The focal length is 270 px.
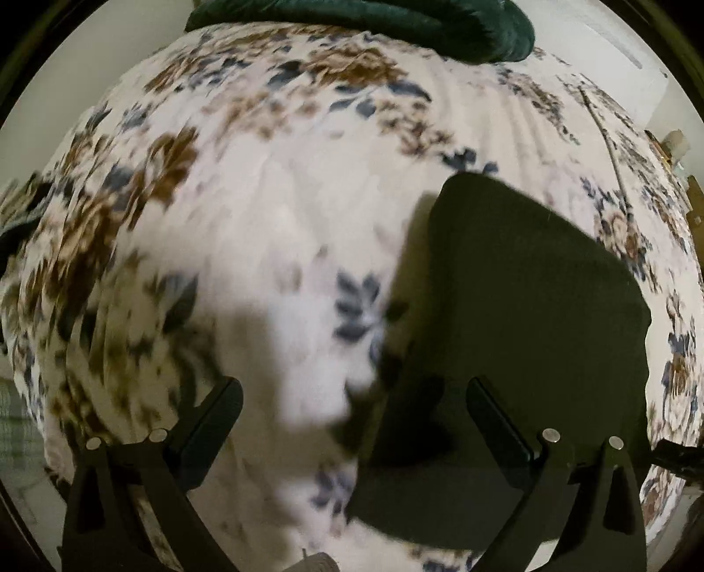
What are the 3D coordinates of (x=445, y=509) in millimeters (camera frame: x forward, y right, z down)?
(112, 52, 121)

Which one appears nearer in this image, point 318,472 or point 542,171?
point 318,472

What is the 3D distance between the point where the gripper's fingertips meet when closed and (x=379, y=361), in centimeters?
3.3

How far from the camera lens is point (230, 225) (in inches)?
7.06

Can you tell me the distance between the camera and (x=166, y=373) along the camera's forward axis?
5.74 inches

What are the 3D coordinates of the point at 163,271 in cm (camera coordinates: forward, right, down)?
(16.2, -14.0, -1.9)

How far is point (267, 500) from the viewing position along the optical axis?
0.421ft

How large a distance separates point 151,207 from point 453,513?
0.32 meters

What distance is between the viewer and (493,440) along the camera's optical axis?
0.08m

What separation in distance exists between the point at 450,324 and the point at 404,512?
4.50 inches

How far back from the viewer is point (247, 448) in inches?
5.44

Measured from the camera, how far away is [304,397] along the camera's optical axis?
0.492 feet

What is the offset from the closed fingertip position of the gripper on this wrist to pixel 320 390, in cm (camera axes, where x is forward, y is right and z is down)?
(2.1, -1.9, 2.0)

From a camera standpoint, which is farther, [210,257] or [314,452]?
[210,257]

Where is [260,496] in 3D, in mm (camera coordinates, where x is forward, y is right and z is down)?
(129, -59, 126)

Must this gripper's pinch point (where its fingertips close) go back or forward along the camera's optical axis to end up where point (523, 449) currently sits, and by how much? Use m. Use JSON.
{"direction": "back", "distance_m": 0.072}

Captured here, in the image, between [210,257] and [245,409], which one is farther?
[210,257]

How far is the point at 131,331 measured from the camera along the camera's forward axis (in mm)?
146

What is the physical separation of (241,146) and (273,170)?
52 millimetres

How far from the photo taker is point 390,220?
188 millimetres

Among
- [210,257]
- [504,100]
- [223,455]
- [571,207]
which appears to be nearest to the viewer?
[223,455]

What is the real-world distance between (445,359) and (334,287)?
8.1 cm

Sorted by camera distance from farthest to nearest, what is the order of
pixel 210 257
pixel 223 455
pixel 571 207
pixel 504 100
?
pixel 504 100
pixel 571 207
pixel 210 257
pixel 223 455

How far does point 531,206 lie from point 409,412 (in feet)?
0.57

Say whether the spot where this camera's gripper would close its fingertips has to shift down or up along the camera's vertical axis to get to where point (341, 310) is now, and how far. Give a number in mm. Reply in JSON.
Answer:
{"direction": "up", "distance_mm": 27}

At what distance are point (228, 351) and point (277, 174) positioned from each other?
140 millimetres

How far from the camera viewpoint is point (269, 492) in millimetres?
130
